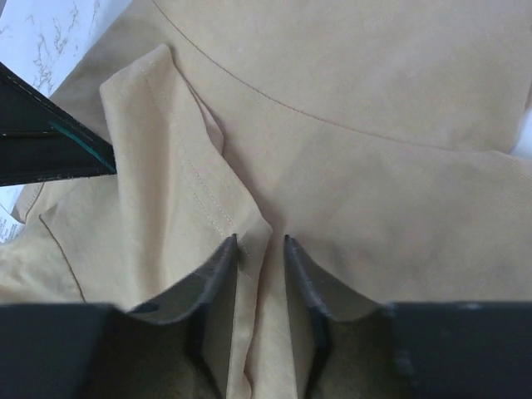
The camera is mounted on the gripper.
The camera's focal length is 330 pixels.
As viewed by the camera, the gripper fingers sit, relative to the white care label at column 12, row 228, on the right.
Keeping the gripper fixed, to line up with it the tan cloth at column 346, row 126 would have to be pushed in this view to the left.
the tan cloth at column 346, row 126 is the destination; in depth from the camera, the white care label at column 12, row 228 goes closer
The way the tan cloth at column 346, row 126 must go, vertically in the frame, to land at the white care label at column 12, row 228 is down.
